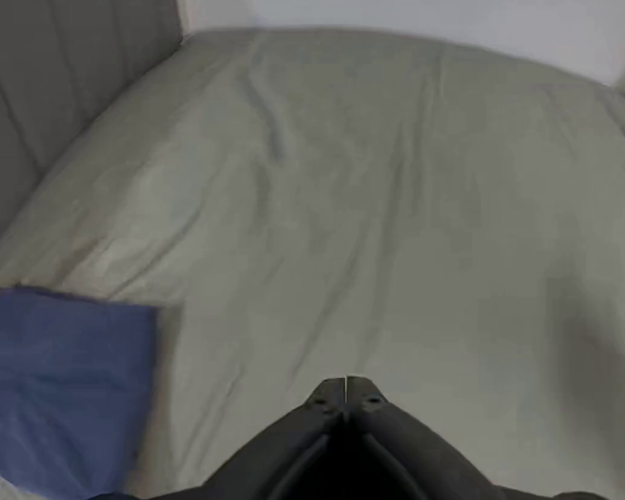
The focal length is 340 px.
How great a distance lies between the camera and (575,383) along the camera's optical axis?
0.799 ft

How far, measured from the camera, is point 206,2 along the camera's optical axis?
0.795 m

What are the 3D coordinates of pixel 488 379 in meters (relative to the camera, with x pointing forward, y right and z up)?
(0.257, 0.150, -0.114)

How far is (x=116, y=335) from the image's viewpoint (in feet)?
0.922

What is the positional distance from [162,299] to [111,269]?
0.081m

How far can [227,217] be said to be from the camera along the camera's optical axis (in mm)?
376

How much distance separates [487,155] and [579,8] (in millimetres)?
748

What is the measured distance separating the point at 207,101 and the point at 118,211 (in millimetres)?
273

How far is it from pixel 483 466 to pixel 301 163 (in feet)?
1.269

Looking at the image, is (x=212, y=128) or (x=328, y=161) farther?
(x=212, y=128)

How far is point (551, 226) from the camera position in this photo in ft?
1.188

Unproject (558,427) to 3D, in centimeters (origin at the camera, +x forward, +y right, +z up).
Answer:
(22.2, 21.0, -15.9)

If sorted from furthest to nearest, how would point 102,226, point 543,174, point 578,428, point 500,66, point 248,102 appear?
point 500,66 → point 248,102 → point 543,174 → point 102,226 → point 578,428

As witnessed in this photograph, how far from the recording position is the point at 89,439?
0.724 ft

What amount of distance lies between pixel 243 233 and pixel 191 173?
134mm

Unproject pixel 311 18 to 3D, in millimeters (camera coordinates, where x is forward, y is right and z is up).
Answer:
(816, -16, 642)

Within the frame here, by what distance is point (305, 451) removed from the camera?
7.3cm

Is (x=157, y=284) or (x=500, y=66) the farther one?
(x=500, y=66)

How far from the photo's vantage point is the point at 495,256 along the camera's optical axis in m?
0.337

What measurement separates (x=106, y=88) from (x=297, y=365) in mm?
653

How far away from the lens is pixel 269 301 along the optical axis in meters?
0.312

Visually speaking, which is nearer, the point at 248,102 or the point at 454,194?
the point at 454,194

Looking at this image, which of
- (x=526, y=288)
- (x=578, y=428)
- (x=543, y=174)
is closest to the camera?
(x=578, y=428)
